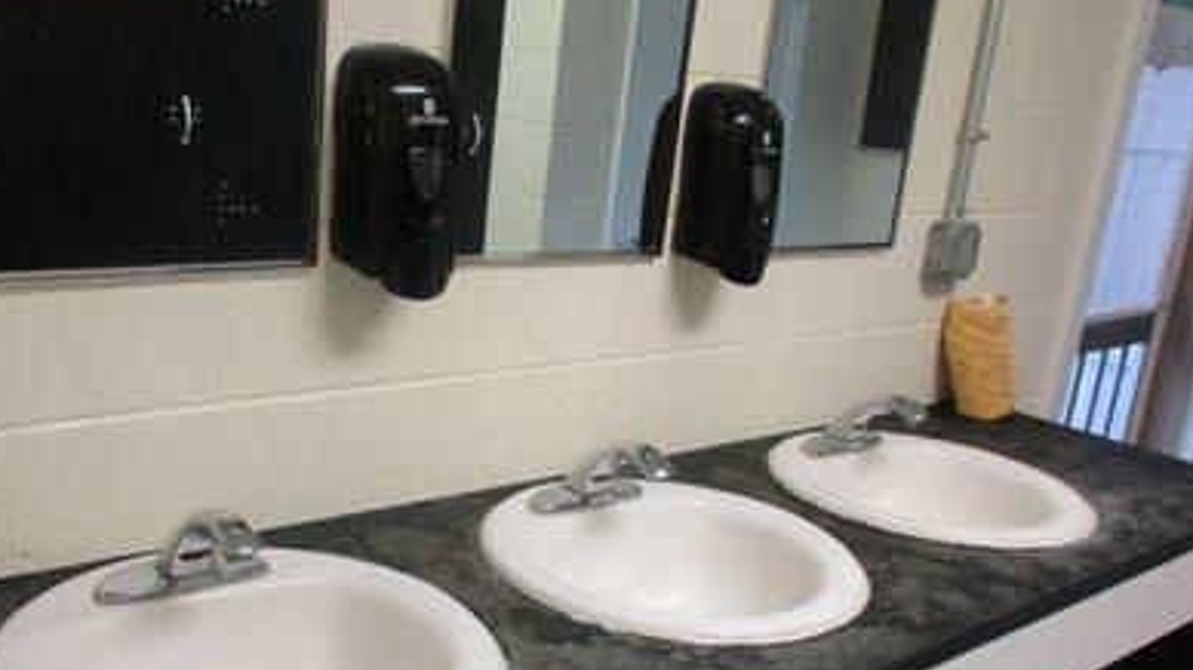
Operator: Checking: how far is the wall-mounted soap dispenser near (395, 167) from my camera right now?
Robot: Roughly 1.64 m.
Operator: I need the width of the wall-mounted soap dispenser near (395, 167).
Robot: My estimate is 0.12 m.
